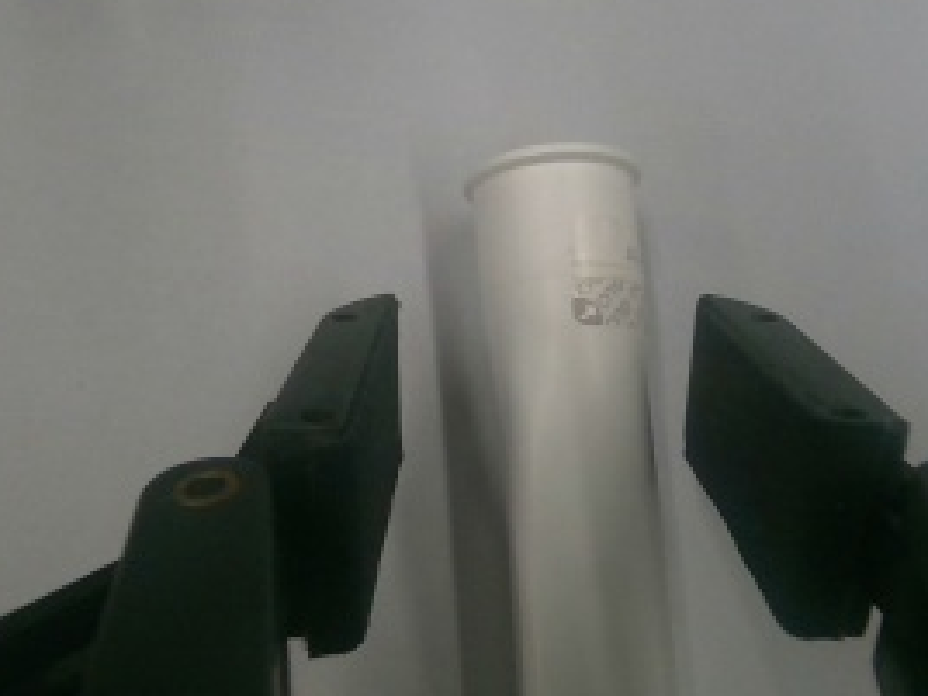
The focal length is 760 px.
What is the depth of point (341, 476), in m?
0.069
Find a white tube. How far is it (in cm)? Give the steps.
Location: (562, 285)
Opposite edges: (507, 442), (649, 430)
Apparent size = sqrt((649 - 507)^2 + (442 - 430)^2) = 143 px
Real size: about 1.9 cm
Depth = focal length * real size / apparent size = 760 * 1.9 / 143 = 10.1 cm
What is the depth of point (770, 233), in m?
0.130
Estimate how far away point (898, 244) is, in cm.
13.0
